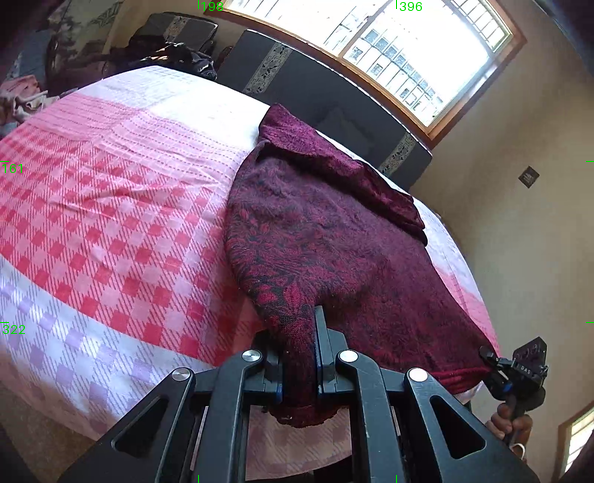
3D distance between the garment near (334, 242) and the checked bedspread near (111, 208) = 23.5 cm
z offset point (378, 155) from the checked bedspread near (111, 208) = 122.9 cm
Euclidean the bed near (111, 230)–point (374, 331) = 25.4 cm
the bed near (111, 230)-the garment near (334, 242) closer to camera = the bed
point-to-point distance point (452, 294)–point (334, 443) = 47.5 cm
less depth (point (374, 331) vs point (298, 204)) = point (374, 331)
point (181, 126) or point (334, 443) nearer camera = point (334, 443)
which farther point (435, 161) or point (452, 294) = point (435, 161)
